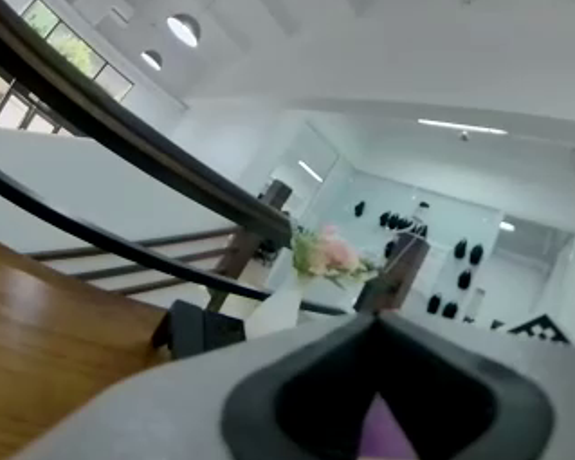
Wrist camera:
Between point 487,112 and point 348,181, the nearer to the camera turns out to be point 487,112.
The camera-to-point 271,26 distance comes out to 4.35m.
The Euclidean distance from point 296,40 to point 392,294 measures 4.41m.
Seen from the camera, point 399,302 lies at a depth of 1.65m.
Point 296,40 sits 4.03m from the camera.
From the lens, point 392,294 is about 1.61m away.
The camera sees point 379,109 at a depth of 2.27m.
